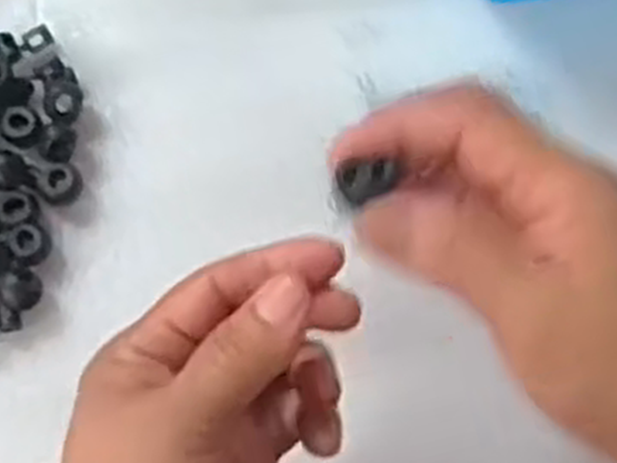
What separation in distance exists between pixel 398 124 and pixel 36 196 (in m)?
0.199

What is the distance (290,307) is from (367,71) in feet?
0.638

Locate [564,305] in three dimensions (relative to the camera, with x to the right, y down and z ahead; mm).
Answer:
(71, 20, 297)

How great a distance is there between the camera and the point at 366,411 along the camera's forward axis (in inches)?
16.76

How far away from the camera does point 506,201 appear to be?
302mm

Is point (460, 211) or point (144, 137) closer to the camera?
point (460, 211)

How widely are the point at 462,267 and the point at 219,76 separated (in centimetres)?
20.8

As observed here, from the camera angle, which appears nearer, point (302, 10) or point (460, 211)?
point (460, 211)

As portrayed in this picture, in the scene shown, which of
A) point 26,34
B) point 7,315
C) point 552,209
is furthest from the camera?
point 26,34

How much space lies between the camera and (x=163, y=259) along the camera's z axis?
0.450 metres

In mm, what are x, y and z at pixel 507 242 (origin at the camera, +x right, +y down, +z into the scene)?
(56, 3, 301)

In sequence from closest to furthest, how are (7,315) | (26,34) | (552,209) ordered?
1. (552,209)
2. (7,315)
3. (26,34)

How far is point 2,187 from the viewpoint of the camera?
1.457ft

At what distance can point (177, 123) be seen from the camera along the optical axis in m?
0.469

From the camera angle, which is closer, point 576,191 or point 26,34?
point 576,191

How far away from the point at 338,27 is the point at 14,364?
8.03 inches

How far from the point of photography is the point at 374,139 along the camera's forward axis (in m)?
0.308

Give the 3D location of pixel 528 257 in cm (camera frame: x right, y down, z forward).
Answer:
(6.1, 0.7, 29.9)

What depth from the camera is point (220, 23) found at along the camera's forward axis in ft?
1.588

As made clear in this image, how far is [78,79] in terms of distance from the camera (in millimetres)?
472

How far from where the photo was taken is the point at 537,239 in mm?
299

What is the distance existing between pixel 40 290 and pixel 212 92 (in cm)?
11.4
